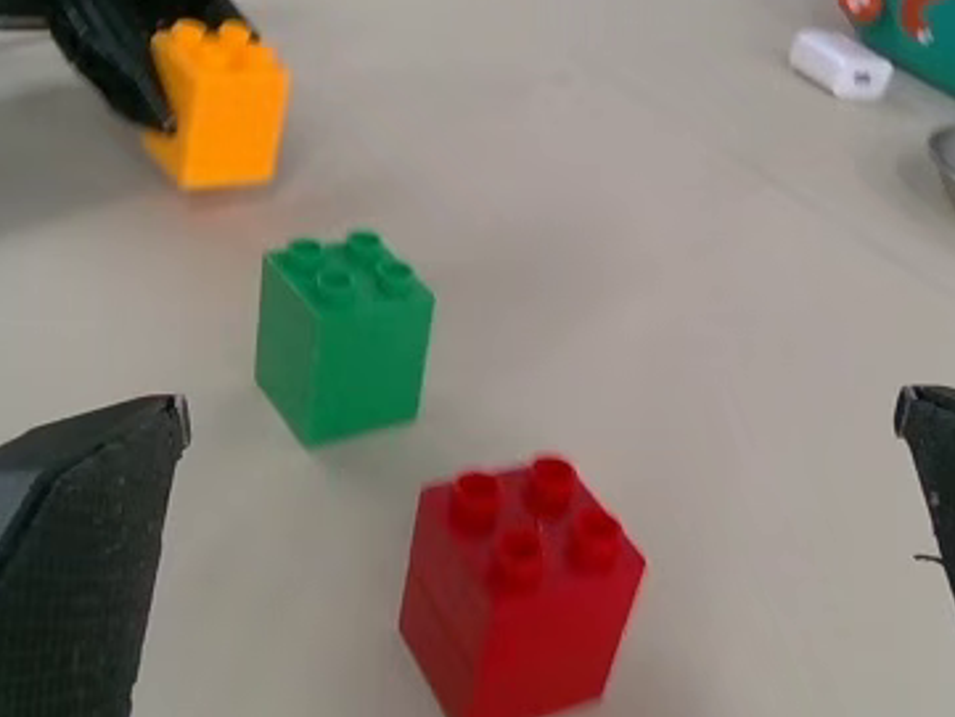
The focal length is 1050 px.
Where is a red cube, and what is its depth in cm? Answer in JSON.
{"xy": [525, 570], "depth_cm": 18.0}
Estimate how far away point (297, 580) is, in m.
0.222
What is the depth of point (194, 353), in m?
0.285
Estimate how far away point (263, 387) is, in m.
0.275
